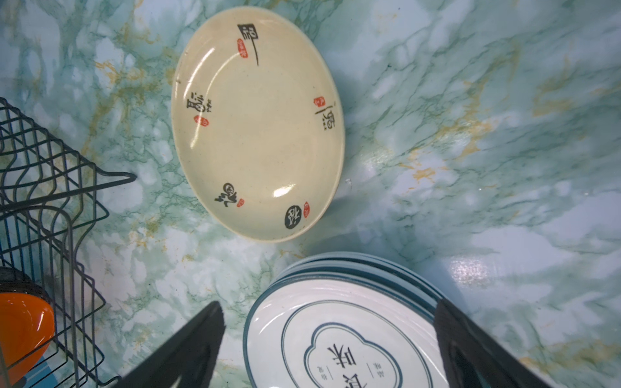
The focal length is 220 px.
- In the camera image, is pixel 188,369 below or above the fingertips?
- Below.
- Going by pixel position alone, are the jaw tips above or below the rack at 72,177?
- Below.
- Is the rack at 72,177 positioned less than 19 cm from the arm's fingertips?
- No.
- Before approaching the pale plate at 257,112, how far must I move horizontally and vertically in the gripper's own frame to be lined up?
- 5.2 cm to the left, 6.2 cm up.
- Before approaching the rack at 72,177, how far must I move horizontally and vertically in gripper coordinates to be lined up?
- 33.6 cm to the left, 2.9 cm down.
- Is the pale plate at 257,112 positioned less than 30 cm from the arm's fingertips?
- Yes.
